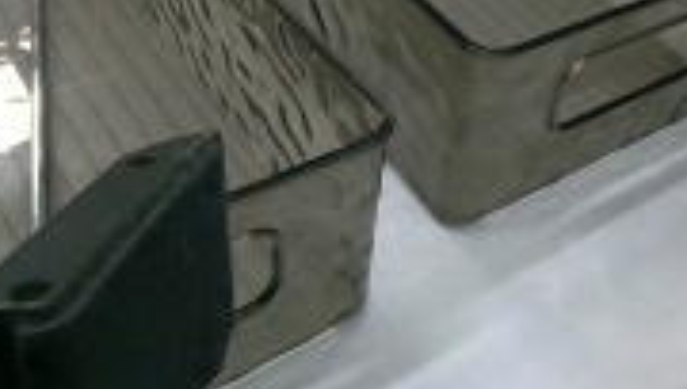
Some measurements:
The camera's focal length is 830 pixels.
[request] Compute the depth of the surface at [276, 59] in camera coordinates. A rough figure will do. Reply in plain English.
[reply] The surface at [276, 59] sits about 252 mm away.
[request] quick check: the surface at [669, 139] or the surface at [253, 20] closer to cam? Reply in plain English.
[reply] It looks like the surface at [253, 20] is nearer.
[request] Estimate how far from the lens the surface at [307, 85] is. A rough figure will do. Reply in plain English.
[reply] Around 241 mm.
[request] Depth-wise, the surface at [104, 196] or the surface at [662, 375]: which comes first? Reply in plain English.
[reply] Pretty sure it's the surface at [104, 196].
